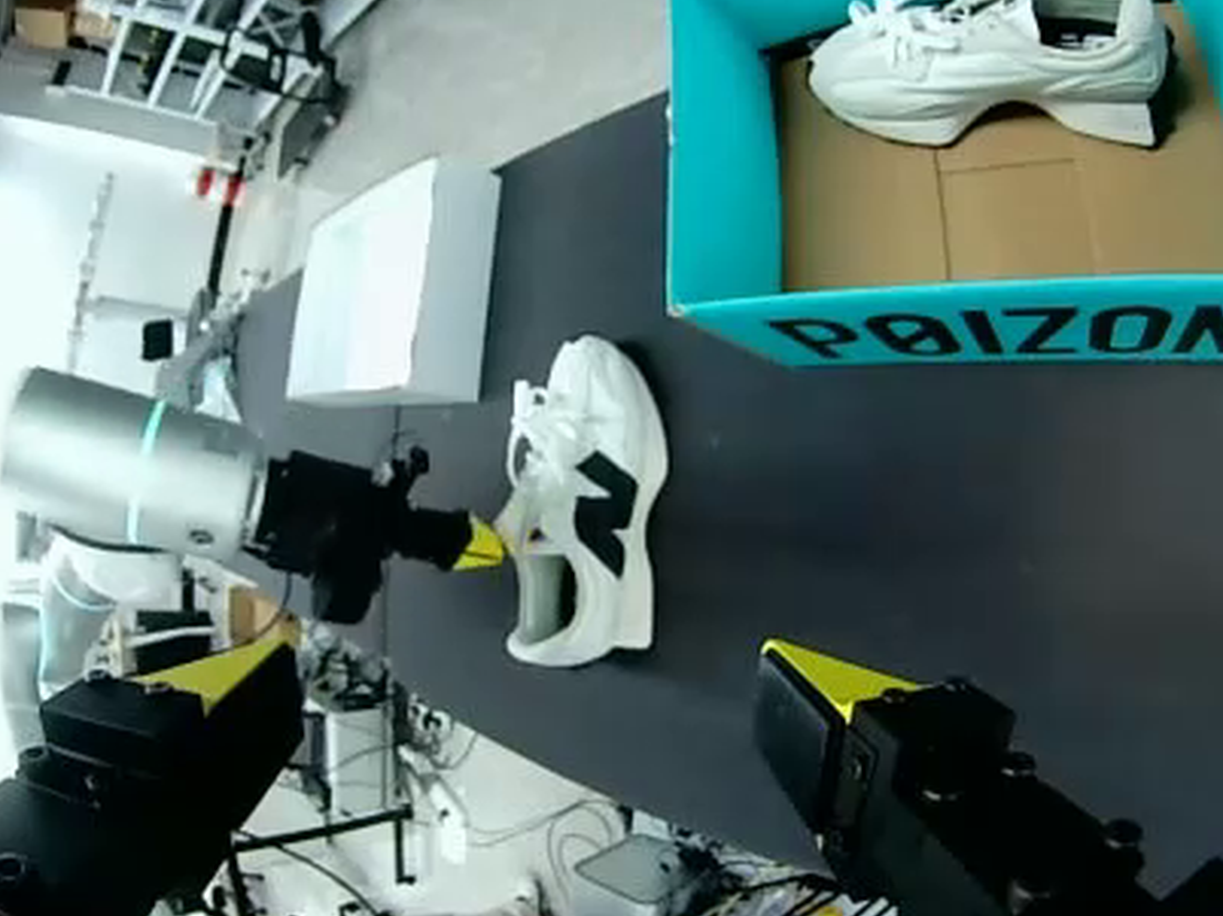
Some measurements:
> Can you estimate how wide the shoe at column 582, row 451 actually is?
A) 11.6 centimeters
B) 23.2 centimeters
A
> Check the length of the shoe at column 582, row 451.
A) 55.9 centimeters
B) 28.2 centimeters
B
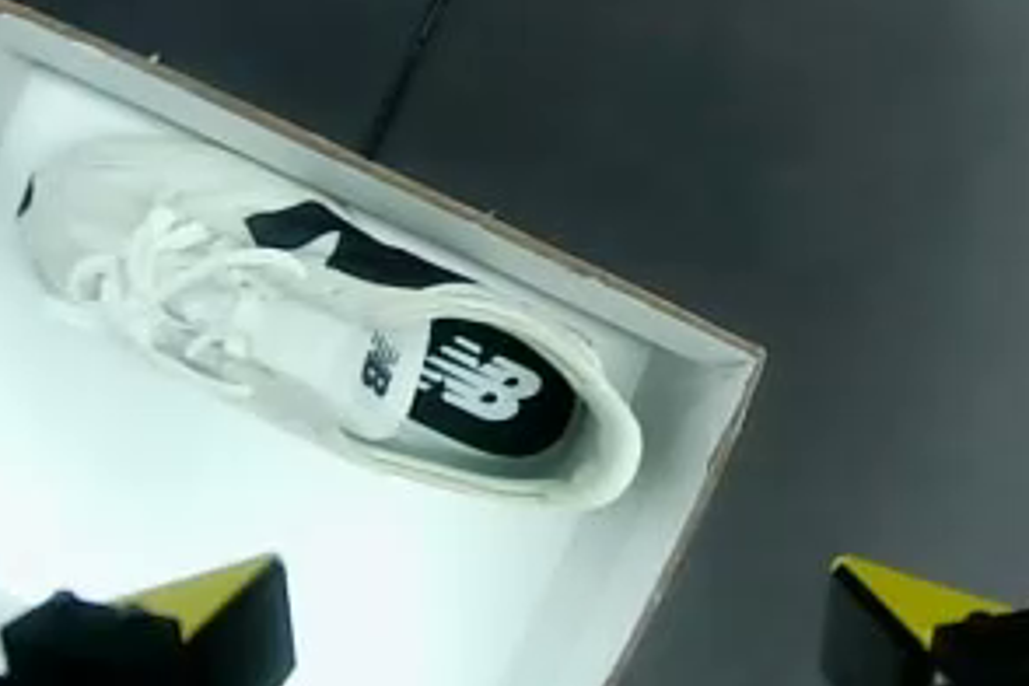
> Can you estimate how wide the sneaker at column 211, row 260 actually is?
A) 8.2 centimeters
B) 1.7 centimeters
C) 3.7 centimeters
A
